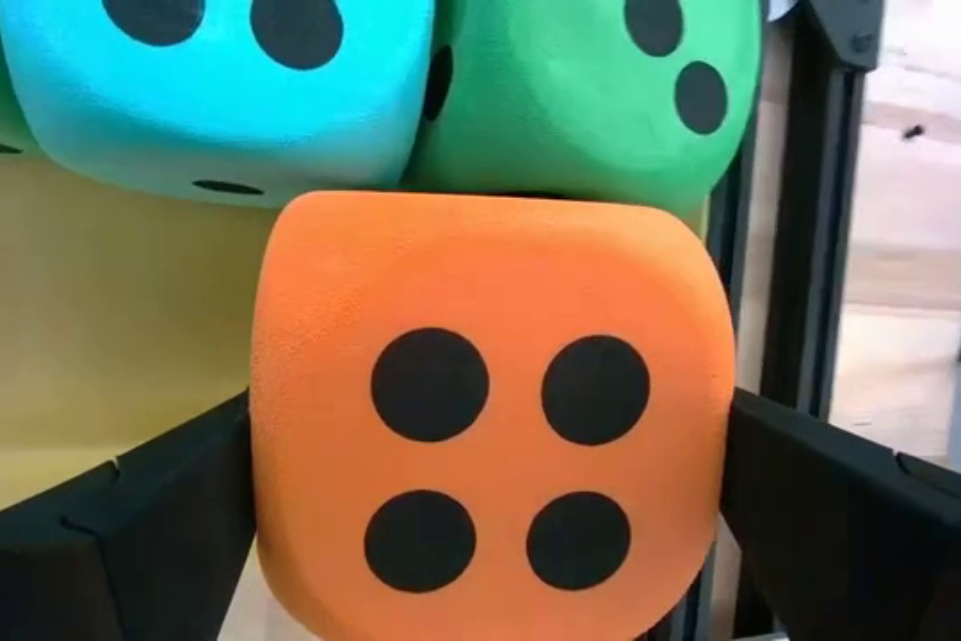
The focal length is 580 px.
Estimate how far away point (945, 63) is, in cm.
28.1
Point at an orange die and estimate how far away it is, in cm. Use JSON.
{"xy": [493, 401], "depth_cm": 8.9}
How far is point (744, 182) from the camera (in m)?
0.225
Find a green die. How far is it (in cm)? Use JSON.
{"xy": [618, 97], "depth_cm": 12.7}
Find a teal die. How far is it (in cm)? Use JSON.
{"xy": [219, 81], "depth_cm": 11.0}
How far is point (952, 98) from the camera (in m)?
0.285
